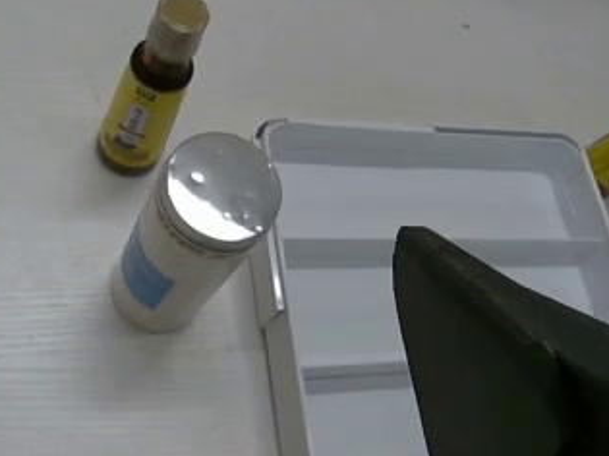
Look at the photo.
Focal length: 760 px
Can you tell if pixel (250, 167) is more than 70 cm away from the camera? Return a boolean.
false
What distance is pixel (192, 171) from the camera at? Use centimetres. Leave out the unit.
34.7
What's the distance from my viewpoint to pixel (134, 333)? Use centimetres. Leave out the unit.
45.9
